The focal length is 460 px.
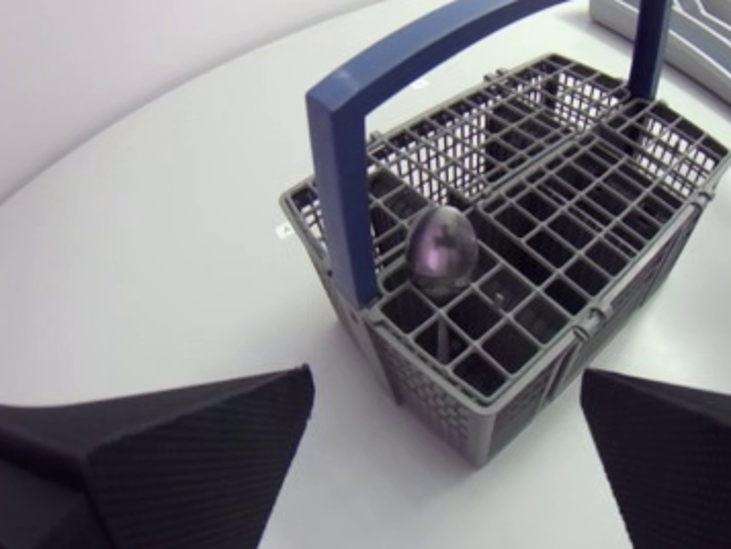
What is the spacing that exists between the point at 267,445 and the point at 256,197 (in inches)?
13.80

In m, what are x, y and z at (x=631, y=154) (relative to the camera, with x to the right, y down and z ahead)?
(0.149, -0.069, 0.225)

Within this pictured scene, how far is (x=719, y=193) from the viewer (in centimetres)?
32.9

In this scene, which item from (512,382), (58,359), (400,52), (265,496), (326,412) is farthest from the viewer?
(58,359)

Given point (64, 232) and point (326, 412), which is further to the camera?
point (64, 232)

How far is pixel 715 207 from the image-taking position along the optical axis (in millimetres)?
320

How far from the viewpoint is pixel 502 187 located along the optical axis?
0.693 ft

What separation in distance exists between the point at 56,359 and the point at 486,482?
0.373 metres

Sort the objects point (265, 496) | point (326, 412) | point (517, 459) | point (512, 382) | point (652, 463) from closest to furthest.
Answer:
point (652, 463) < point (265, 496) < point (512, 382) < point (517, 459) < point (326, 412)

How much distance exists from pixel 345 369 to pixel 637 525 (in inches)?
9.47

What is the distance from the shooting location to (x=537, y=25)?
0.544 metres

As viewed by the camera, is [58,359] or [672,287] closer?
[672,287]

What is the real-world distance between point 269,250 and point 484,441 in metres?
0.244

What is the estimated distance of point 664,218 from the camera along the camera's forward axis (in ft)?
0.646

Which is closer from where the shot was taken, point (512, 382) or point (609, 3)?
point (512, 382)

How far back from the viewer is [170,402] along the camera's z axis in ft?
0.242

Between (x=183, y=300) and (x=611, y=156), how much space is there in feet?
1.075

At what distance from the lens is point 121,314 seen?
0.367 meters

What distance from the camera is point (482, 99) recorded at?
0.862 ft

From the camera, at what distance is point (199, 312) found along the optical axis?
0.353 metres

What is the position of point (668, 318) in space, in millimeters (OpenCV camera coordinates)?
(211, 33, 276)

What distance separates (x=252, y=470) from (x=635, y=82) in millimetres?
283

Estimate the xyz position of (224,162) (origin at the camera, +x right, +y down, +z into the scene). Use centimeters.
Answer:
(-15.0, -11.3, 45.9)
